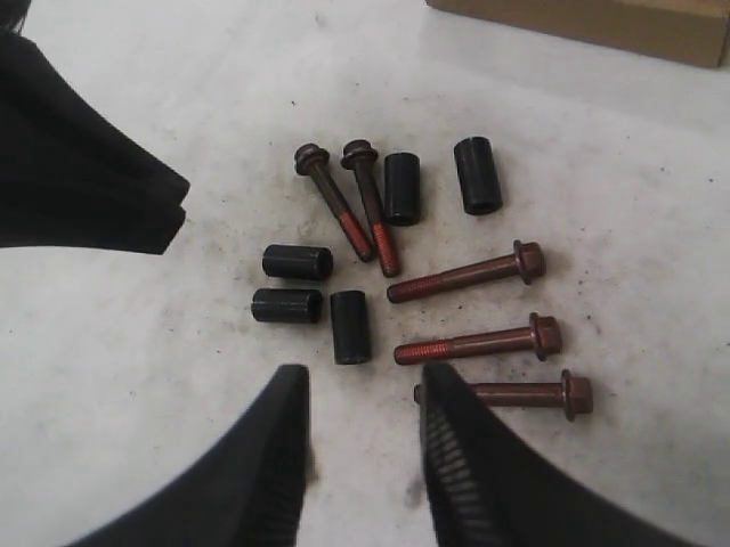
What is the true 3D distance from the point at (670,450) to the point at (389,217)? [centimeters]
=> 15.1 centimetres
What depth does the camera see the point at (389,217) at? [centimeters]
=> 27.4 centimetres
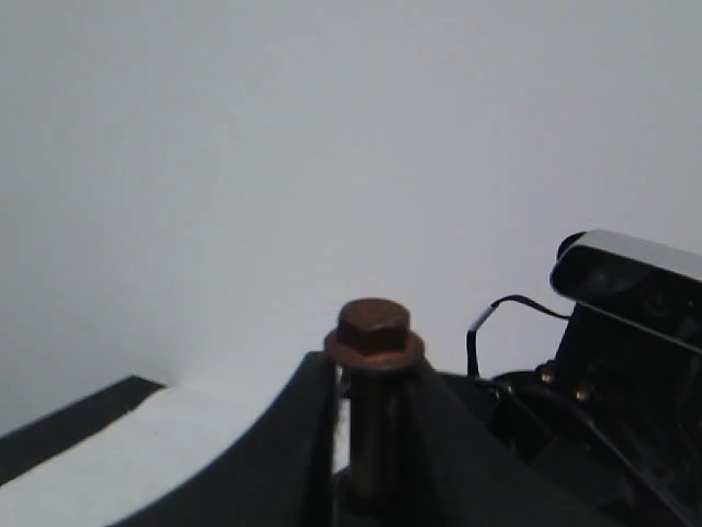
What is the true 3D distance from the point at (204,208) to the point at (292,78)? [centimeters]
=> 19.0 centimetres
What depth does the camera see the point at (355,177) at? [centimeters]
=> 57.2 centimetres
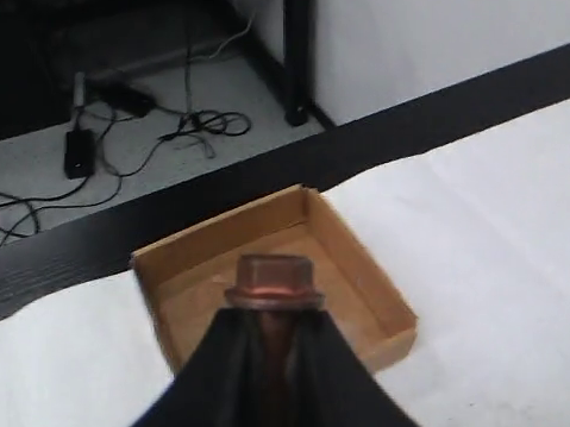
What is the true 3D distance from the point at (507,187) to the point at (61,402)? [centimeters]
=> 40.2 centimetres
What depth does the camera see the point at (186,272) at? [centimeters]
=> 47.5 centimetres
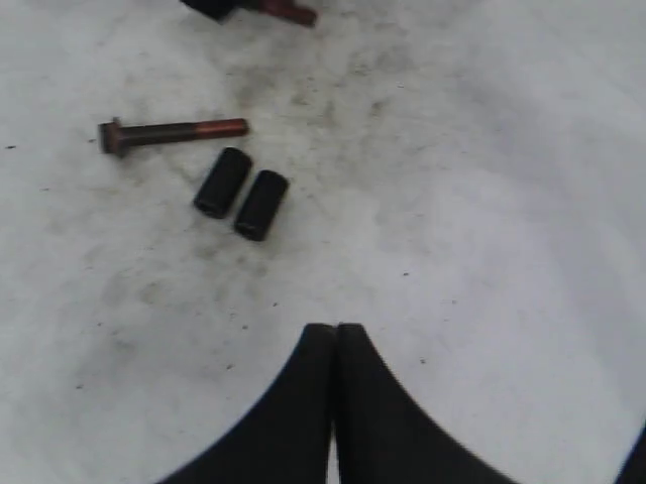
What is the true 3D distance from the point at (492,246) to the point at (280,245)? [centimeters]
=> 12.7 centimetres
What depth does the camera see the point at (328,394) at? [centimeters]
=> 9.0 centimetres
